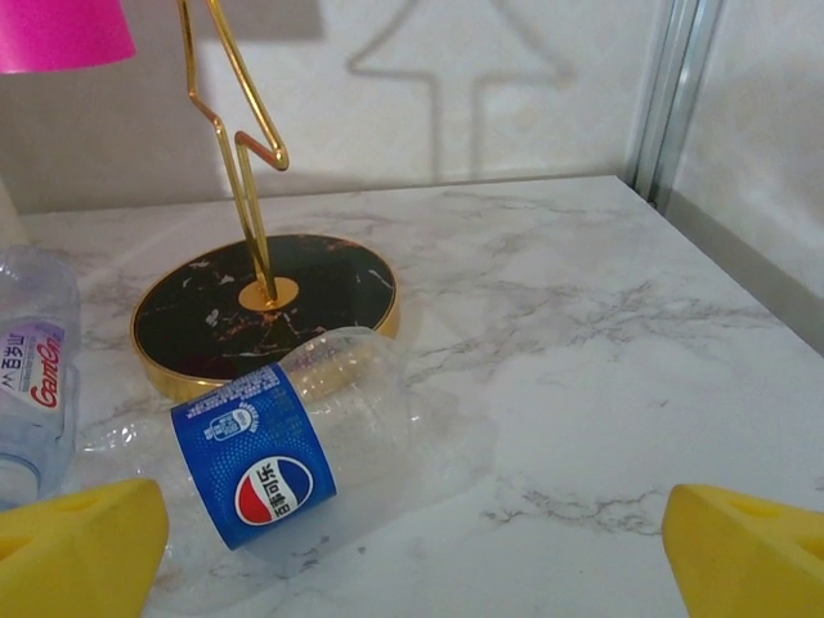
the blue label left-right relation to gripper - Left.
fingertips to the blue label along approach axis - 6.6 centimetres.
